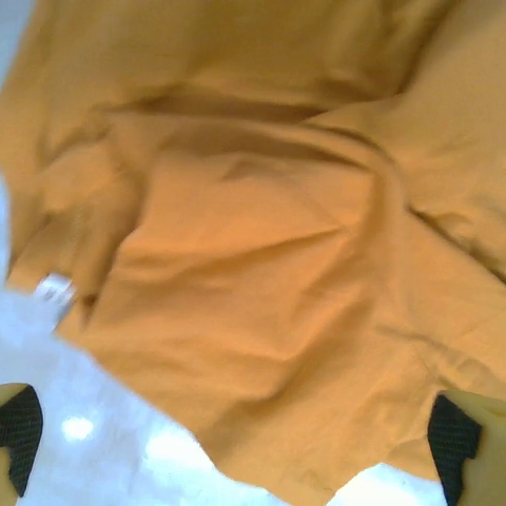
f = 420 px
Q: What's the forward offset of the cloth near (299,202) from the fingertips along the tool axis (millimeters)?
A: About 113 mm.
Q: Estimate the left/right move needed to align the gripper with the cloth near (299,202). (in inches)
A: Approximately 1.2 in to the right.
